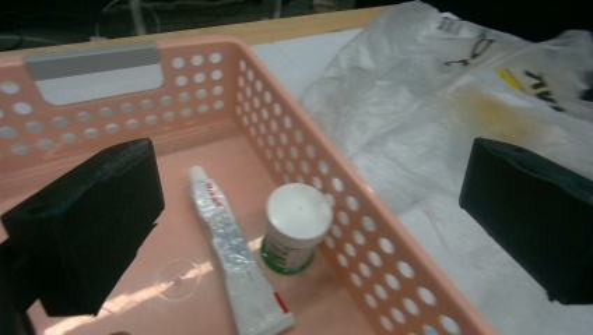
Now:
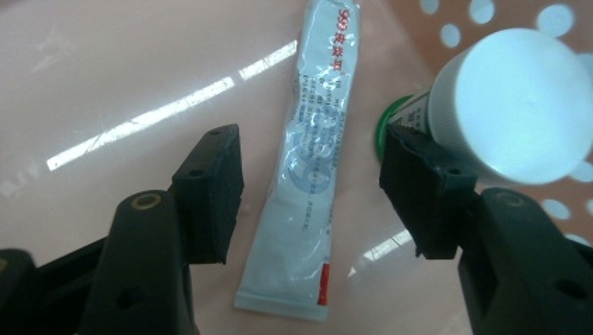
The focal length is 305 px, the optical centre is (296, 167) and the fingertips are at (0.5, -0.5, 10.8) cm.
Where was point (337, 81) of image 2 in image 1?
[223, 210]
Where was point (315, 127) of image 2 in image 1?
[225, 233]
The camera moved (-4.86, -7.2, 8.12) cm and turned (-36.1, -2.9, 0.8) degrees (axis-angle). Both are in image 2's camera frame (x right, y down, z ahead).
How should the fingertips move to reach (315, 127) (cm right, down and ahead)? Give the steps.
Match in image 1: (225, 233)
Lens distortion: small
Corrected for the turn = (225, 233) rotated by (36.1, 2.9, -0.8) degrees = (237, 33)
Disparity in y = 33 - 127 = -94 px
Pixels from centre = 33 - 167 = -134 px
Depth = (focal length * move down - pixels from centre * move ahead) / disparity = (305 * (-7.2) - (-134) * 8.12) / (-94) = (-2196 - (-1088.08)) / (-94) = -1107.92 / (-94) = 11.8 cm
Right of the camera = (x - centre x) * depth / focal length = (315 - 296) * 11.8 / 305 = 0.7 cm
Down from the camera = (y - centre y) * depth / focal length = (127 - 167) * 11.8 / 305 = -1.5 cm
Offset = (right, down, depth) - fingertips = (0.7, -1.5, 11.8) - (0.5, -0.5, 10.8) = (0.2, -1.0, 1.0) cm
Between the fingers? maybe
